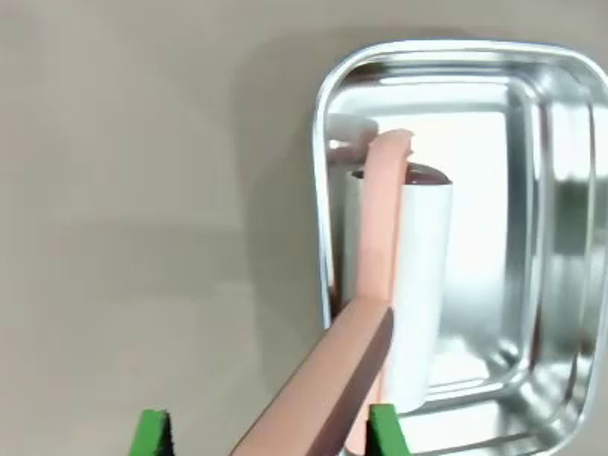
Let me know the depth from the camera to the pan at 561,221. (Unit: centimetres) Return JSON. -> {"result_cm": 24.0}
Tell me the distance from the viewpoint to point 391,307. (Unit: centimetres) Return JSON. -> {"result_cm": 18.9}
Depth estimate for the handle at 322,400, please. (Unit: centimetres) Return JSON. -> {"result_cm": 12.9}
